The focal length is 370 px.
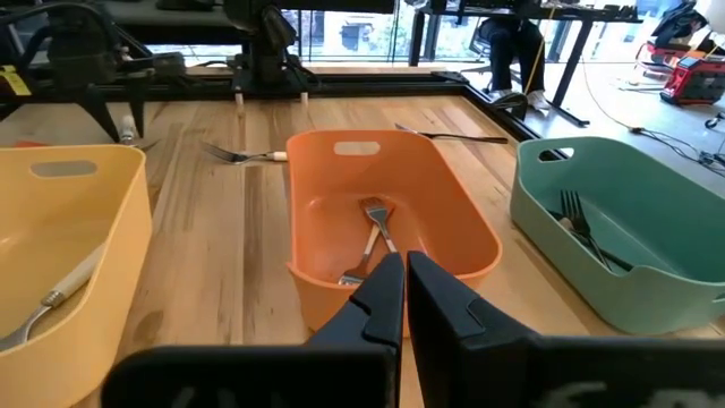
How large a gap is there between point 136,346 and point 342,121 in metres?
0.42

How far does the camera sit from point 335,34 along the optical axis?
3.30 m

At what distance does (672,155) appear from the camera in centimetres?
256.3

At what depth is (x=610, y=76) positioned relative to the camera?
11.943 feet

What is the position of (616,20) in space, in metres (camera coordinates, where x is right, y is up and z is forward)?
(1.707, 1.269, 2.515)

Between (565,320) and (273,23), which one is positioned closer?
(565,320)

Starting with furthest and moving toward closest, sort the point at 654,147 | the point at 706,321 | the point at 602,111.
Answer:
the point at 602,111, the point at 654,147, the point at 706,321

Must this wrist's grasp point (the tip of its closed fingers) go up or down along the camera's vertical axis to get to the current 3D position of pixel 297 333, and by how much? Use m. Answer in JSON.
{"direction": "down", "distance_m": 0.077}

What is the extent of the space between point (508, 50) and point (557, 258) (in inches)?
123.47

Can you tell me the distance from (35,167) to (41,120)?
27.4cm

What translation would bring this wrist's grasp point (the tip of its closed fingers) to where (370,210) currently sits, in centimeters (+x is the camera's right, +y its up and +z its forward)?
(-0.9, 1.3, 27.4)

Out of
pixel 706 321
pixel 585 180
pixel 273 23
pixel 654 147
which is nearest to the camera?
pixel 706 321

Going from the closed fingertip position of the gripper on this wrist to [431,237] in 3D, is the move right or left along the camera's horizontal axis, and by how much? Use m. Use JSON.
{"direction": "right", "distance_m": 0.049}

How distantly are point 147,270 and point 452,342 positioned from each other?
1.047 ft

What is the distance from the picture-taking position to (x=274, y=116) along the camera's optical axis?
57.7cm

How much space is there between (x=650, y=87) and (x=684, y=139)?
3.506 feet

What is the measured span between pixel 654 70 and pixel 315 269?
4678 mm

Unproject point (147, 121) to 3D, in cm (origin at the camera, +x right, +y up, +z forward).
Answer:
(-31.9, 12.0, 52.7)

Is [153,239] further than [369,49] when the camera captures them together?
No

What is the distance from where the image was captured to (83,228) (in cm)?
33.2

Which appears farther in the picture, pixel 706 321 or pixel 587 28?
pixel 587 28

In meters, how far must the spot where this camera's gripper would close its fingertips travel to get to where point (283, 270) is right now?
0.23

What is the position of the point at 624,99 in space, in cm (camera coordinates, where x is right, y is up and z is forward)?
(241.8, 100.1, 345.5)

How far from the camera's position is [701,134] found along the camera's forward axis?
114.61 inches

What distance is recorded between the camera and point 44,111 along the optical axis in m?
0.52

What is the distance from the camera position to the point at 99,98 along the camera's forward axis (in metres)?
0.44

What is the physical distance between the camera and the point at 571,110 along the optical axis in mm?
3131
